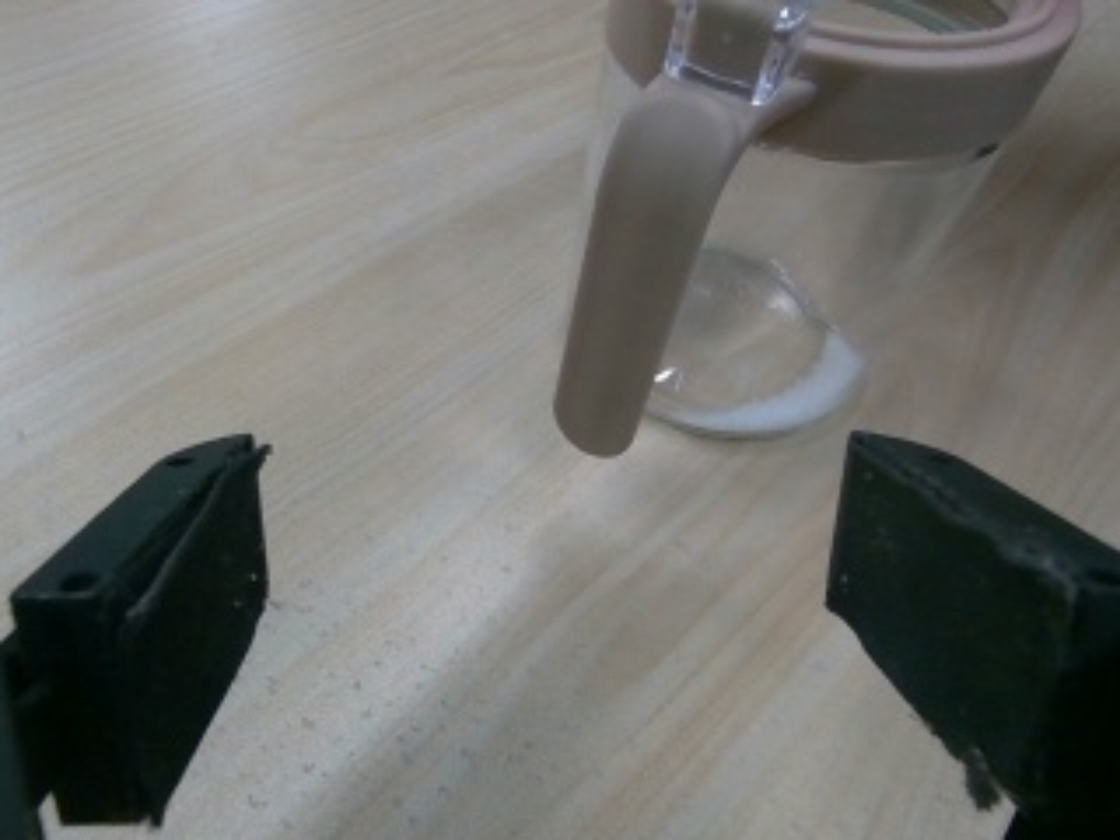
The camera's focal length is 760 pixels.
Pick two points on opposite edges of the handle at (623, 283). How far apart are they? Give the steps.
Real span ≈ 6.2 cm
Opposite edges: (557, 412), (723, 93)
Apparent span = √((723 − 557)² + (412 − 93)²) = 360 px
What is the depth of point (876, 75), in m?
0.113
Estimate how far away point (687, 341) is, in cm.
16.5
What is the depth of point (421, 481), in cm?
17.2
